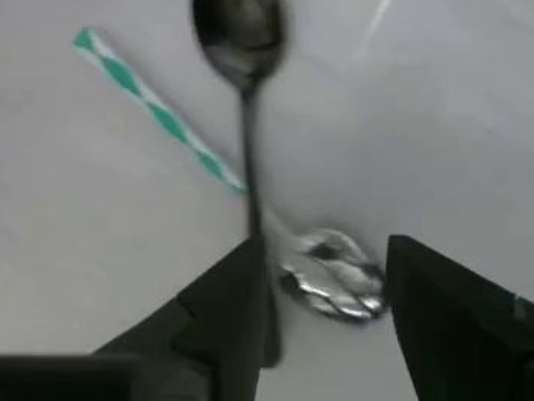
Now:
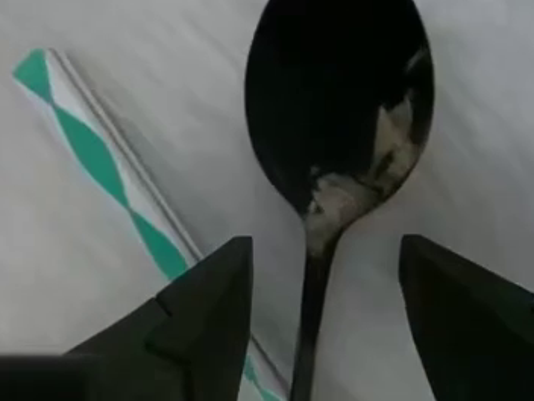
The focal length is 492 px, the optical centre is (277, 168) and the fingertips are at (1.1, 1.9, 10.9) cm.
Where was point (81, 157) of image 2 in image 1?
[119, 81]
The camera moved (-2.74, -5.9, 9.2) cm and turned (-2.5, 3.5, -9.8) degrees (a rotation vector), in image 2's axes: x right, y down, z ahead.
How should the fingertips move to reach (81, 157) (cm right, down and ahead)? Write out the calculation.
In image 1: (119, 81)
Lens distortion: small
With the camera's turn undone = (119, 81) rotated by (2.5, -3.5, 9.8) degrees = (103, 28)
Disparity in y = 28 - 157 = -129 px
Pixels from centre = 28 - 168 = -140 px
Depth = (focal length * move down - pixels from centre * move ahead) / disparity = (492 * (-5.9) - (-140) * 9.2) / (-129) = (-2902.8 - (-1288)) / (-129) = -1614.8 / (-129) = 12.5 cm
Right of the camera = (x - centre x) * depth / focal length = (81 - 277) * 12.5 / 492 = -5.0 cm
Down from the camera = (y - centre y) * depth / focal length = (157 - 168) * 12.5 / 492 = -0.3 cm
From the fingertips = (right, down, depth) - fingertips = (-5.0, -0.3, 12.5) - (1.1, 1.9, 10.9) = (-6.1, -2.2, 1.6) cm
Is that point where the fingertips would close? no
